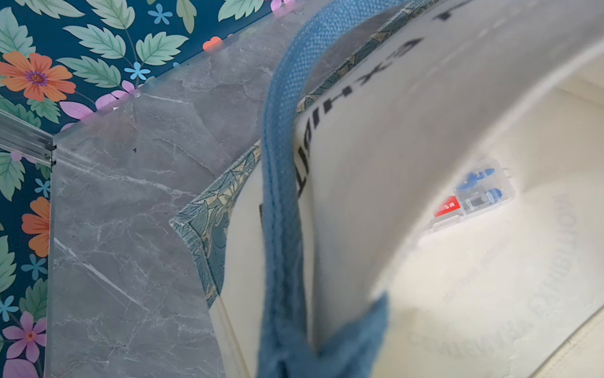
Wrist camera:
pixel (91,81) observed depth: 49.4 cm
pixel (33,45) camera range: 43.2 cm
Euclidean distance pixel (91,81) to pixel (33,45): 7.5 cm
